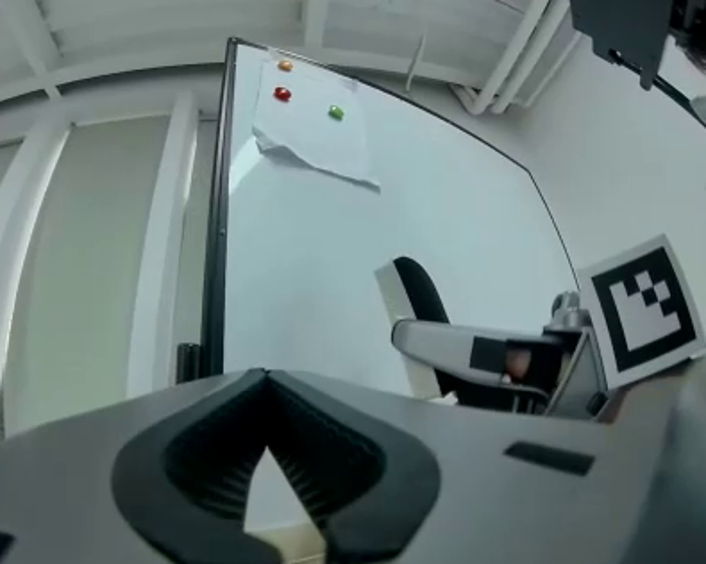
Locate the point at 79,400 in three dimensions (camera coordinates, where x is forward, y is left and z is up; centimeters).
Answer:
(73.0, 109.1, -57.2)

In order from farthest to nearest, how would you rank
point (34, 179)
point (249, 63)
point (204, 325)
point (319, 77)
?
point (34, 179), point (319, 77), point (249, 63), point (204, 325)

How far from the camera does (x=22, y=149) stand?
65.2 centimetres

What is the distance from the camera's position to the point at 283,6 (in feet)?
3.362

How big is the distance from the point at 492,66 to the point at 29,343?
3.433 m

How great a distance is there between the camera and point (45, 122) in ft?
2.432

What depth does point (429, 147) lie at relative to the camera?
0.588 metres

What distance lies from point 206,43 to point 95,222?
3.947ft

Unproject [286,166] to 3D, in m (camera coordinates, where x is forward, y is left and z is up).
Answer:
(0.331, 0.082, 0.154)

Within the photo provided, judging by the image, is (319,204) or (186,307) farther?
(186,307)

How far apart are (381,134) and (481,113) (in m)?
1.867

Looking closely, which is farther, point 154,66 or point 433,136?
point 154,66

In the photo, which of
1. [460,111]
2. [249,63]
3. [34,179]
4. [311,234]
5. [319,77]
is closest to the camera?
[311,234]

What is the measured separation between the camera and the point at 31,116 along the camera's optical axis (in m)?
0.694

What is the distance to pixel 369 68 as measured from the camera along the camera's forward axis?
57.48 inches

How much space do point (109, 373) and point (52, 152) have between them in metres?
1.404

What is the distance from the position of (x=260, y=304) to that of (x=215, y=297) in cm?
4.5

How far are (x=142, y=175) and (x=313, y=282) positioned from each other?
140.4 centimetres

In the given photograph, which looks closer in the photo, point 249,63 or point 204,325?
point 204,325

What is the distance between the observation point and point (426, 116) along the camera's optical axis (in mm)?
661

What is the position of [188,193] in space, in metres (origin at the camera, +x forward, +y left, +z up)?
(1.119, 0.801, 0.440)

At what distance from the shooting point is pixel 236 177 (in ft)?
0.925

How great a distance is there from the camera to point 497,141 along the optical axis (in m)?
1.723
